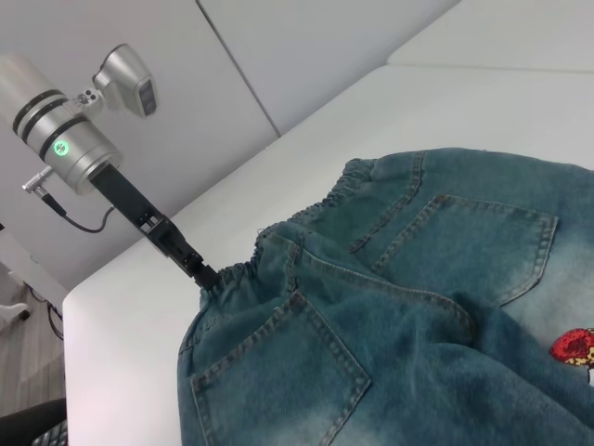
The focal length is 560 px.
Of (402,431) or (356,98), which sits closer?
(402,431)

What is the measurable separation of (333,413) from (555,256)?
0.180 m

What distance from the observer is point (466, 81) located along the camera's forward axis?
684 millimetres

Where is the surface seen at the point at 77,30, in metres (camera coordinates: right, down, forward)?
(-0.286, -0.246, 0.719)

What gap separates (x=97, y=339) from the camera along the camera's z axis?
0.653 meters

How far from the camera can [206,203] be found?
0.826 meters

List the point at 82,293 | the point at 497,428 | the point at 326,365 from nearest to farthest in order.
1. the point at 497,428
2. the point at 326,365
3. the point at 82,293

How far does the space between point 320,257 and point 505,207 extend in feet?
0.505

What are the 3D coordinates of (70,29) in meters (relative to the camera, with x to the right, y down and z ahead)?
(-0.294, -0.246, 0.716)

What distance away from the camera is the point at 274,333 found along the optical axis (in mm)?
450

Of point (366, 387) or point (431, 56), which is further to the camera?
point (431, 56)

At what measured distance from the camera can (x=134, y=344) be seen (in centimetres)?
59.9

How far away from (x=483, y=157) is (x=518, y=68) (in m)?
0.198

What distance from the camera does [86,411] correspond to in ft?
1.783

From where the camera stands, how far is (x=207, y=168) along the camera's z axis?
34.69 inches

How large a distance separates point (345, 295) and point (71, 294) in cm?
53.3

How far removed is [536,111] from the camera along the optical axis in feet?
1.772

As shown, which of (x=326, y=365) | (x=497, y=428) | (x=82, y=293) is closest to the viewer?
(x=497, y=428)

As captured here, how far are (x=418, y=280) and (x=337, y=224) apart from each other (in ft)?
0.452

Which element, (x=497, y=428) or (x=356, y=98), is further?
(x=356, y=98)

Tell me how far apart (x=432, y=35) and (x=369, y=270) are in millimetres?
553

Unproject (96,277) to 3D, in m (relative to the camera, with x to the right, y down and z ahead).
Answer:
(-0.298, 0.077, 0.818)

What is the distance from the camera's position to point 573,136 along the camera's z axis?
1.568 ft
